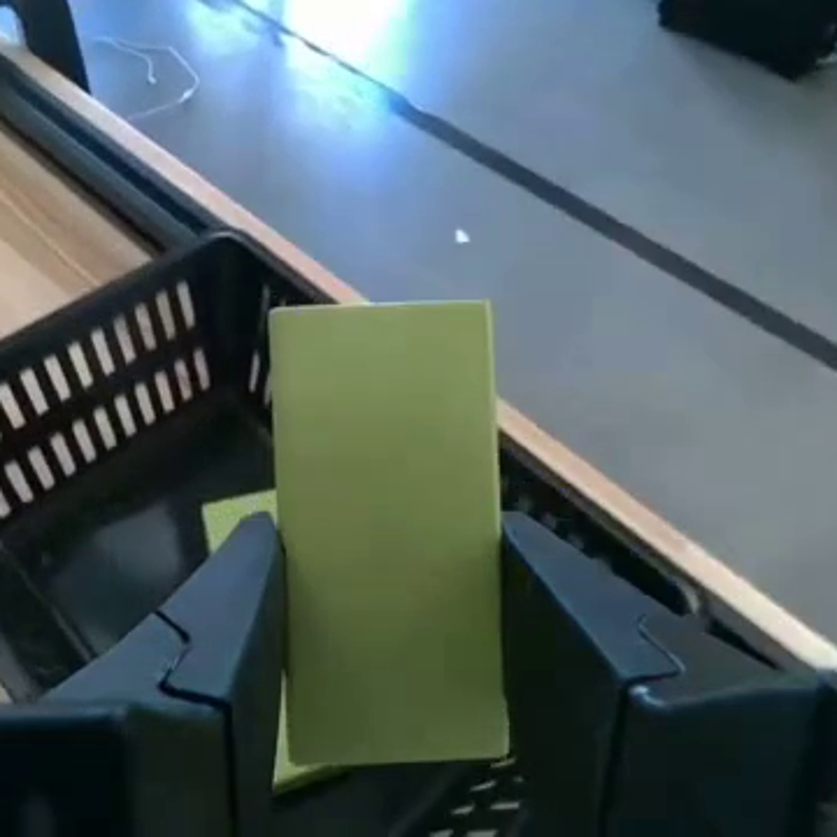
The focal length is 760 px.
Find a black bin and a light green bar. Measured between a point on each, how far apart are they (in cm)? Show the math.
Black bin: pixel (75, 454), depth: about 21.4 cm
Light green bar: pixel (382, 503), depth: about 10.1 cm
Difference in the image plane: about 7.6 cm
Depth difference = 21.4 - 10.1 = 11.3 cm
Distance = sqrt(difference in the image plane^2 + depth difference^2) = sqrt(7.6^2 + 11.3^2) = 13.6 cm
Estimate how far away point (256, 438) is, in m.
0.23
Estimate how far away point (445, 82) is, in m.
2.12
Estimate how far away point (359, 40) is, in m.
2.25
